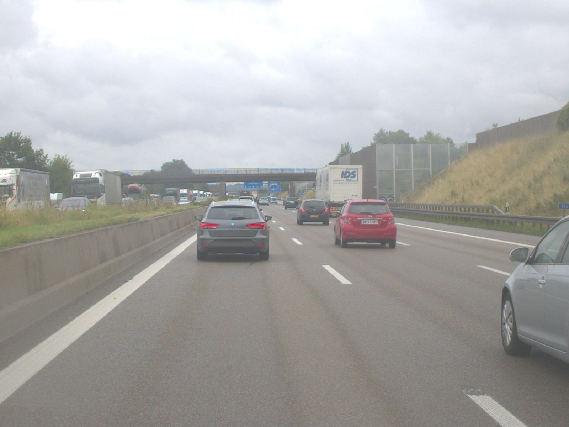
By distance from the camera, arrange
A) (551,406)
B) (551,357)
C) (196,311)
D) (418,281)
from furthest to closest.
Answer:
(418,281) > (196,311) > (551,357) > (551,406)

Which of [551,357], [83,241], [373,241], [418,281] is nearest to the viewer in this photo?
[551,357]

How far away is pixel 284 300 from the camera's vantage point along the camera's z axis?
17.9 m

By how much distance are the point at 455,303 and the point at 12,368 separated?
8511 millimetres

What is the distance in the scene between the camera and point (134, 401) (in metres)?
9.06

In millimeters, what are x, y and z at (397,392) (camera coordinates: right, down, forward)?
(889, 1396, 9597)

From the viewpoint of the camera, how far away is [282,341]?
12980mm

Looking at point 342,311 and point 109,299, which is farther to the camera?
point 109,299

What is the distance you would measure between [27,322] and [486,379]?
18.2 ft

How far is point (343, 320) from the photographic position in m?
15.2

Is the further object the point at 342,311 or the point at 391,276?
the point at 391,276

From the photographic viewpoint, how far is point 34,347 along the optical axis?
12.1 meters

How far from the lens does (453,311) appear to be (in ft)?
54.1

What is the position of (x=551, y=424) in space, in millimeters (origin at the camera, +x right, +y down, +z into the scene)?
(1821, 1429, 8365)

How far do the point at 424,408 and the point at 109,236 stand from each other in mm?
13605

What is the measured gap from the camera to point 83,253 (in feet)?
60.7

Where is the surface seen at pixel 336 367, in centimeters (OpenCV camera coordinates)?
(47, 137, 1087)

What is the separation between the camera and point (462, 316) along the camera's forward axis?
15908mm

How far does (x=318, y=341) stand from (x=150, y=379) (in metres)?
3.49

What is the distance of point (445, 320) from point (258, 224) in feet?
40.1

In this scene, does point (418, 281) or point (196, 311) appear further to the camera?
point (418, 281)

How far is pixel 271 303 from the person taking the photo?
57.6 feet

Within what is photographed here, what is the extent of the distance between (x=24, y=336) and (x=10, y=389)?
3.61 m
